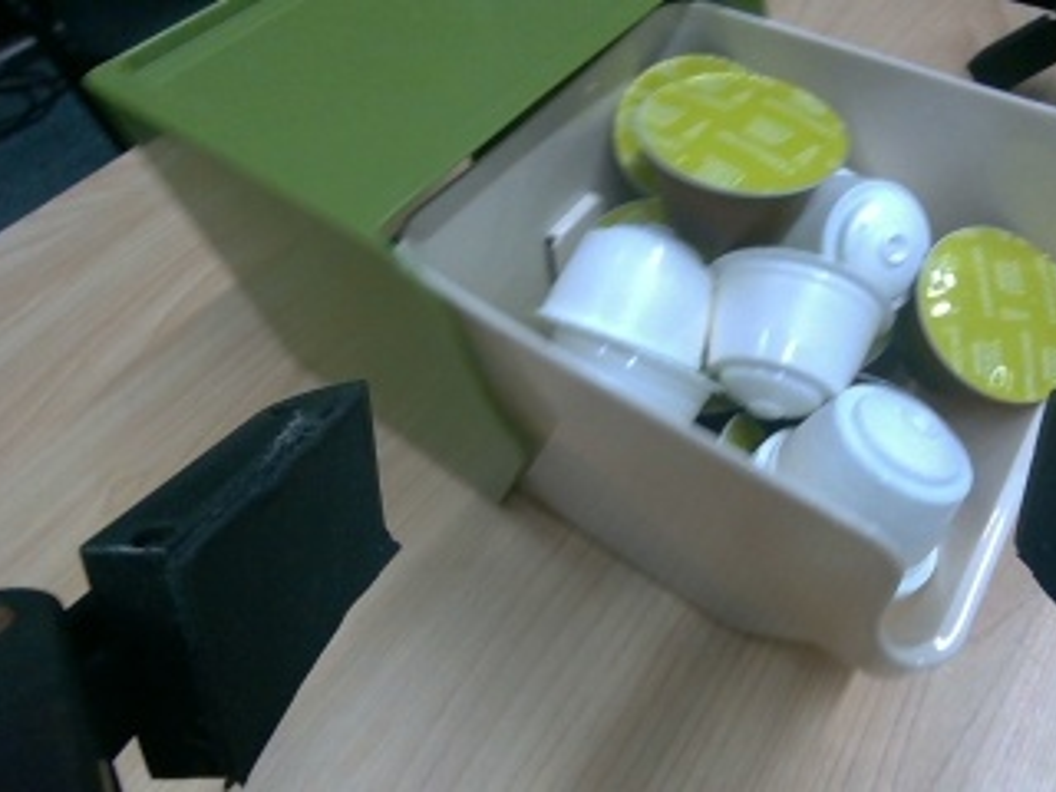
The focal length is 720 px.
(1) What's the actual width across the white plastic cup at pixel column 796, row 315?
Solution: 4.1 centimetres
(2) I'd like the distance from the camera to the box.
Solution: 15.3 centimetres
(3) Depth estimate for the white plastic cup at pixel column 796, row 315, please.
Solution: 17.9 centimetres
